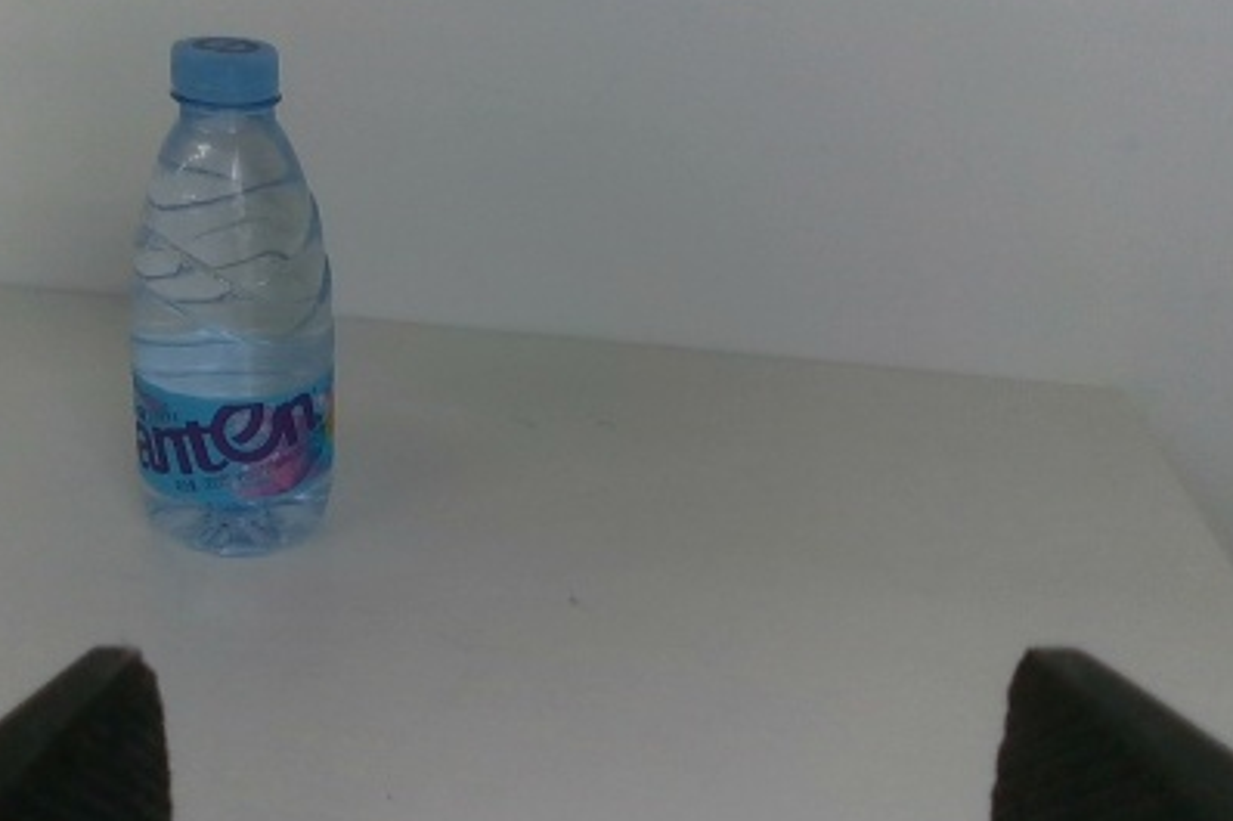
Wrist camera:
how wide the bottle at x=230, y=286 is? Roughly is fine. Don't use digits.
Sixty-three millimetres.
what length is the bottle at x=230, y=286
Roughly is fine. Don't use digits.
One hundred seventy-one millimetres.
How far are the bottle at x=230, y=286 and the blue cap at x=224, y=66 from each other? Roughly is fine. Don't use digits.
Sixty-eight millimetres.
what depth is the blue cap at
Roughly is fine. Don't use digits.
Four hundred twenty-eight millimetres.
